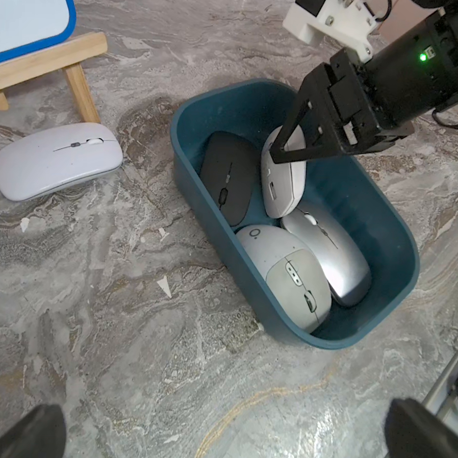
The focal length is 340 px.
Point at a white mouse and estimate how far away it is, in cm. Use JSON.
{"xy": [66, 155], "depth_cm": 30.4}
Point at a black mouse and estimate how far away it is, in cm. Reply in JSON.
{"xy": [229, 170], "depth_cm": 34.5}
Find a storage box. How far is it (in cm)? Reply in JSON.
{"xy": [246, 108], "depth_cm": 37.0}
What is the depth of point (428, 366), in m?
0.336
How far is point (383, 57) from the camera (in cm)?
24.8
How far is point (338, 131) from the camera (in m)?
0.260
